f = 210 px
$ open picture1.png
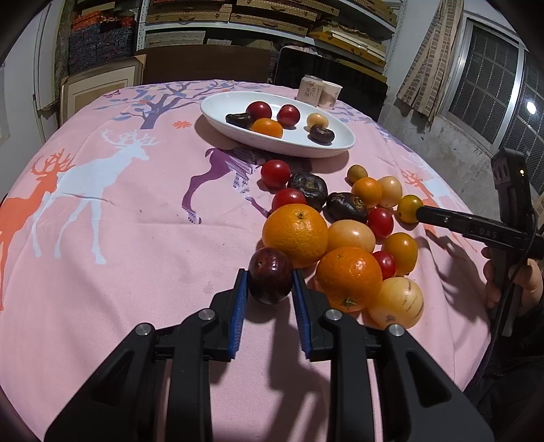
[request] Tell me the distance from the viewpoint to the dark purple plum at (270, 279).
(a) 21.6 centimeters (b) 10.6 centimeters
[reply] b
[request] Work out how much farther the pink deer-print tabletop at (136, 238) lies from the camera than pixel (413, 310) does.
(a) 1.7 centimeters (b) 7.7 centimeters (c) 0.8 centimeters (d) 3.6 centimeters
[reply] d
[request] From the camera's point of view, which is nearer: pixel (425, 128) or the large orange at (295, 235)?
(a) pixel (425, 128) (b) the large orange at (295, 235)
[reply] b
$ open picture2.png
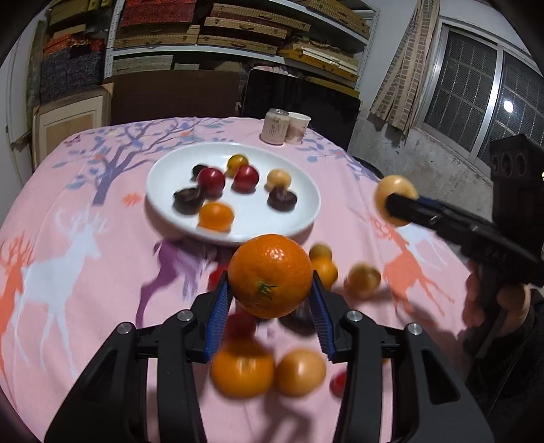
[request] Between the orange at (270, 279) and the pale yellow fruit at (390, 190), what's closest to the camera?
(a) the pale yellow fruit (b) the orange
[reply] b
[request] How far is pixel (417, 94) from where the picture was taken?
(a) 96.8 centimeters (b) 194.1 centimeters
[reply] a
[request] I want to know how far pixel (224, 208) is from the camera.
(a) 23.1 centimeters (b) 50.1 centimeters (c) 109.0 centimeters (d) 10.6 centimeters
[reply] a
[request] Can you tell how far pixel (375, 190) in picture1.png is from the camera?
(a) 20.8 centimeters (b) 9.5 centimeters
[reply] a
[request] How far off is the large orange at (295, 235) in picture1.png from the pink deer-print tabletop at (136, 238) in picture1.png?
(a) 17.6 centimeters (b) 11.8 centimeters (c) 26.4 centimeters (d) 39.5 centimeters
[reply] b
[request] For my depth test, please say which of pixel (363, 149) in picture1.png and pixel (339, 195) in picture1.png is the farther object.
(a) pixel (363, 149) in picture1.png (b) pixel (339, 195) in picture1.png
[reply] a
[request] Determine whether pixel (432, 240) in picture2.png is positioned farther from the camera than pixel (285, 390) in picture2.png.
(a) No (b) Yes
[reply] b
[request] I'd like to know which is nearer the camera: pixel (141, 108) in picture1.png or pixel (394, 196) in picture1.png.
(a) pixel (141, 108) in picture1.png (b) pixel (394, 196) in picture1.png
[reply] b
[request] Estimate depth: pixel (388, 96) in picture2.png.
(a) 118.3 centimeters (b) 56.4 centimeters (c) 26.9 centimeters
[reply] a
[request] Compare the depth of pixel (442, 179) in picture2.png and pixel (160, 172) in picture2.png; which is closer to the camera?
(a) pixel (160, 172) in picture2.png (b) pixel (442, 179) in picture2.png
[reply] a
